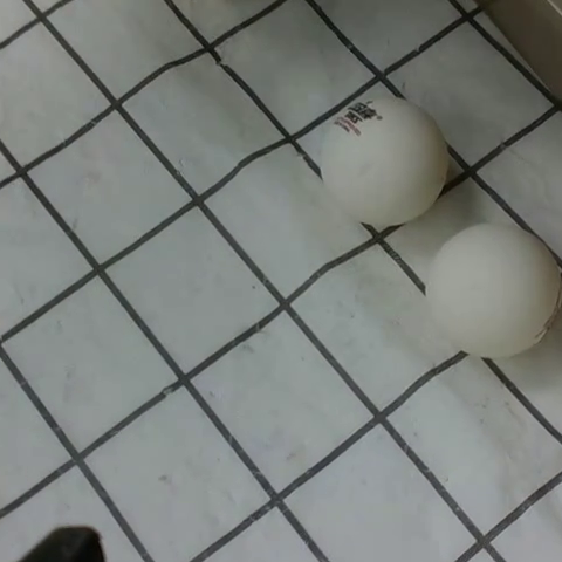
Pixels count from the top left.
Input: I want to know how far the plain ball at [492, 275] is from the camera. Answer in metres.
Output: It's about 0.303 m away.
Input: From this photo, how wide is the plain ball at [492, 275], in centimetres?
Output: Approximately 3.9 cm.
